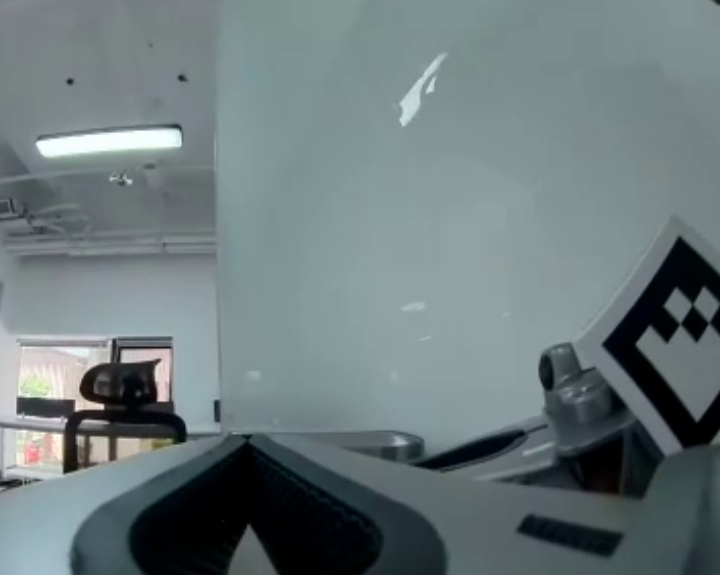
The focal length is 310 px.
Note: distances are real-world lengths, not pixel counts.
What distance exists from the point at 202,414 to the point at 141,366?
263.1cm

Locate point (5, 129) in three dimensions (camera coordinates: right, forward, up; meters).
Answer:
(-3.431, 1.551, 1.750)

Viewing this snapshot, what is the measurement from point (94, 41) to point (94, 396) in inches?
108.05

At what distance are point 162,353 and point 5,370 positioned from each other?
2109mm

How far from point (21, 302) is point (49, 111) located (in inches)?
96.46

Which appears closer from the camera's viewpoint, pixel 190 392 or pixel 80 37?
pixel 80 37

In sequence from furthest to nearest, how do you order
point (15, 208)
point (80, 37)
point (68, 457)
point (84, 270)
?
1. point (84, 270)
2. point (15, 208)
3. point (80, 37)
4. point (68, 457)

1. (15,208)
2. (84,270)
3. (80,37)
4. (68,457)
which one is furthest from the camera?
(84,270)

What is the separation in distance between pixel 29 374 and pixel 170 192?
3.05 meters

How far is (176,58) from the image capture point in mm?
1887

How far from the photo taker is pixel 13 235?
216.5 cm

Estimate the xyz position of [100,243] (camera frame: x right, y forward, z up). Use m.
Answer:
(-2.922, 2.684, 0.540)

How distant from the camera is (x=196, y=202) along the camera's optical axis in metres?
3.53

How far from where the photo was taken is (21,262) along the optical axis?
2.38 metres

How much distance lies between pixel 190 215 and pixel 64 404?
282.2 centimetres

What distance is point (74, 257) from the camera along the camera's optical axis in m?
2.74

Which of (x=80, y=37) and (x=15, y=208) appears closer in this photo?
(x=80, y=37)

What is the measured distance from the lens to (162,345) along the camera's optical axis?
9.873 ft

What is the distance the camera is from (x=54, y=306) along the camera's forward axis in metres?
2.48

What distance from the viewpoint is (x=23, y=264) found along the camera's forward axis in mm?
2390

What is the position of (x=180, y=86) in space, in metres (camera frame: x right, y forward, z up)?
(-1.458, 2.134, 1.851)

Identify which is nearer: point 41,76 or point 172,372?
point 41,76

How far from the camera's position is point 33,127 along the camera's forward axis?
5.718 ft
